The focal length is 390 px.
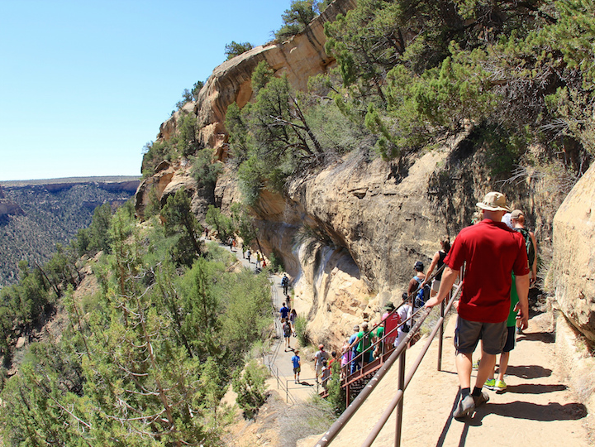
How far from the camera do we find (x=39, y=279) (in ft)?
186

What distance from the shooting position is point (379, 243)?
469 inches

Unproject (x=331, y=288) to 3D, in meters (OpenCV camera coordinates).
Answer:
(1.37, 2.58, 15.35)

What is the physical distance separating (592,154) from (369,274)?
781cm

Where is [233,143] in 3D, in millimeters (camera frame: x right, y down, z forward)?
(-5112, -6380, 31084)

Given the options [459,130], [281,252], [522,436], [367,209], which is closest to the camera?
[522,436]

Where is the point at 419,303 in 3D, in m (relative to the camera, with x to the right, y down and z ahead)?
(2.21, 1.44, 6.95)

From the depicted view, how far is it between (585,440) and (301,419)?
28.4ft

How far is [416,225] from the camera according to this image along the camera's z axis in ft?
34.5

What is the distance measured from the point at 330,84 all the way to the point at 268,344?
40.7ft

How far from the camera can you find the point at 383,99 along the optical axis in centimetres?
1426

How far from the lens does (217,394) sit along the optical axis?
13845 mm

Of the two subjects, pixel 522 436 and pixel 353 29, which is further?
pixel 353 29

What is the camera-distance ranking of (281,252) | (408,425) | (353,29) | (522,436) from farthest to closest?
(281,252)
(353,29)
(408,425)
(522,436)

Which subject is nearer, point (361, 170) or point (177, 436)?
point (177, 436)

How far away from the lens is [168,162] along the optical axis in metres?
43.7

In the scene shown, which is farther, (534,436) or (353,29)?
(353,29)

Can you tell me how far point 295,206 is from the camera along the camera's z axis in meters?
20.9

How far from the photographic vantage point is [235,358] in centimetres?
1865

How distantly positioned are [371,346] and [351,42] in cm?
1197

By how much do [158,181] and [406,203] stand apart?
121 ft

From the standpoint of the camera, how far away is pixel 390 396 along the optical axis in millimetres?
4646

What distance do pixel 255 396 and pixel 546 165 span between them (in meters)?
10.5
